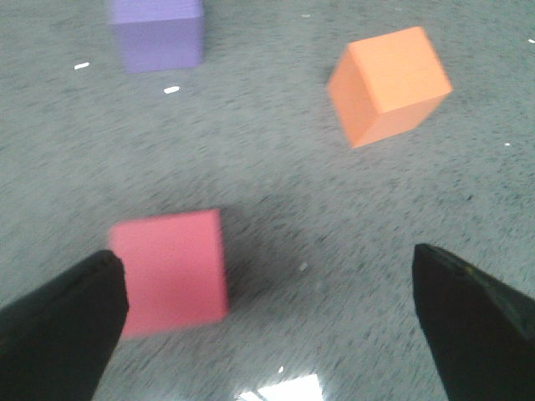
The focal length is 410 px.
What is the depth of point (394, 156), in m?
0.343
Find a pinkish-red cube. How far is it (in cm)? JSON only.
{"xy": [171, 270], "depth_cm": 23.3}
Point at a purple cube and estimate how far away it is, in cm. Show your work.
Location: (159, 36)
Endpoints: (116, 36), (202, 36)
Apparent span = 202 − 116 = 86 px
Physical span ≈ 6.1 cm
Depth = focal length × physical span ÷ apparent span = 410 × 6.1 ÷ 86 = 29.1 cm
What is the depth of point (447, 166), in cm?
34.6
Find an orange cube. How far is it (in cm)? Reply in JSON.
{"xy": [389, 83], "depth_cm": 29.3}
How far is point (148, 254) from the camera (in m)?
0.234
